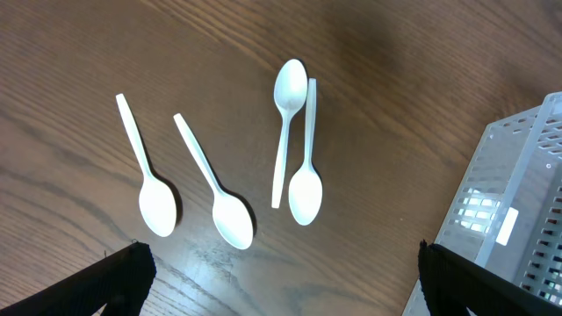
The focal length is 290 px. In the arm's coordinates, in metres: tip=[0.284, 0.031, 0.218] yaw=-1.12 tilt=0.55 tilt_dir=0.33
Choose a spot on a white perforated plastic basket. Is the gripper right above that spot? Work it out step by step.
White perforated plastic basket: at (522, 150)
Going straight down, the gripper lands at: (266, 206)
Gap right in the picture ≈ 0.230 m
Gap up in the picture ≈ 0.060 m
Picture right, in the arm's axes = (cos(yaw), sin(yaw)) = (cos(-1.12), sin(-1.12)) = (0.436, -0.900)
Picture up, in the arm's axes = (-sin(yaw), cos(yaw)) = (0.900, 0.436)
Move = gap right * picture right + gap up * picture up = 0.230 * (0.436, -0.900) + 0.060 * (0.900, 0.436) = (0.154, -0.181) m
Goal = tip + move = (0.284, 0.031) + (0.154, -0.181) = (0.438, -0.150) m
Distance to move = sqrt(0.154^2 + (-0.181)^2) = 0.238 m
Lined up (within 0.02 m)? 0.238 >= 0.02, so no
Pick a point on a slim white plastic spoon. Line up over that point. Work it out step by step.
Slim white plastic spoon: at (305, 185)
Going straight down, the gripper lands at: (266, 206)
Gap right in the picture ≈ 0.043 m
Gap up in the picture ≈ 0.025 m
Picture right, in the arm's axes = (cos(yaw), sin(yaw)) = (cos(-1.12), sin(-1.12)) = (0.436, -0.900)
Picture up, in the arm's axes = (-sin(yaw), cos(yaw)) = (0.900, 0.436)
Move = gap right * picture right + gap up * picture up = 0.043 * (0.436, -0.900) + 0.025 * (0.900, 0.436) = (0.041, -0.028) m
Goal = tip + move = (0.284, 0.031) + (0.041, -0.028) = (0.325, 0.003) m
Distance to move = sqrt(0.041^2 + (-0.028)^2) = 0.050 m
Lined up to begin with (within 0.02 m)? 0.050 >= 0.02, so no
